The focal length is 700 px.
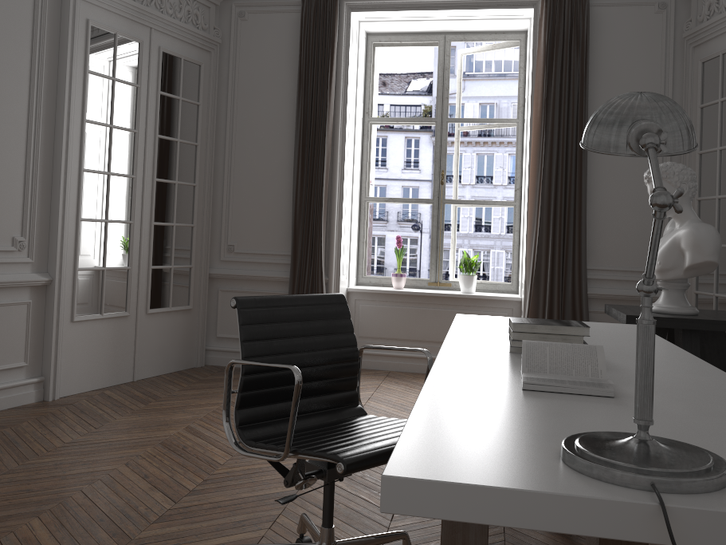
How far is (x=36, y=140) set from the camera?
438 cm

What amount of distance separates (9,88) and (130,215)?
4.06 ft

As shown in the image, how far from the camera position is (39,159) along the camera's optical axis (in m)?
4.42

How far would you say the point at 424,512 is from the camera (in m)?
1.13

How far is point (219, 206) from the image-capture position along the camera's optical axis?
599 centimetres

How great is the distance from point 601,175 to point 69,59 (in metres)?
3.93

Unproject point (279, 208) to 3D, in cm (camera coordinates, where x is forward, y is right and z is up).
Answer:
(590, -70, 54)

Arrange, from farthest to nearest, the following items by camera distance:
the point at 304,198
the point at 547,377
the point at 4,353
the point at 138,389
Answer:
the point at 304,198 > the point at 138,389 > the point at 4,353 > the point at 547,377

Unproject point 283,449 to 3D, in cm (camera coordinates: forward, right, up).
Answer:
(201, -22, -49)

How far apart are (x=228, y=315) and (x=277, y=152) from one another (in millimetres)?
1445

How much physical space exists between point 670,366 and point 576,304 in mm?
3139

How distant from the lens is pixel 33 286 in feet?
14.6

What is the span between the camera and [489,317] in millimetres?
3583

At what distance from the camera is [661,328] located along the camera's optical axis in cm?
435

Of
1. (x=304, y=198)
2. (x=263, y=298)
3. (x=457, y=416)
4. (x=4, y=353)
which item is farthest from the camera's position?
(x=304, y=198)

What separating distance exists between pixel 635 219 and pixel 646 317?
14.8 feet

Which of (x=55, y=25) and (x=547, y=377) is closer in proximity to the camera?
(x=547, y=377)

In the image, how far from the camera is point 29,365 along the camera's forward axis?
449 centimetres

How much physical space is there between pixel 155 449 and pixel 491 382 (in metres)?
2.33

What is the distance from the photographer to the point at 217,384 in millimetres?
5293

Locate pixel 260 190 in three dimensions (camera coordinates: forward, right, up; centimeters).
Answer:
(592, -87, 70)

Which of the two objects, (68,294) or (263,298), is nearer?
(263,298)
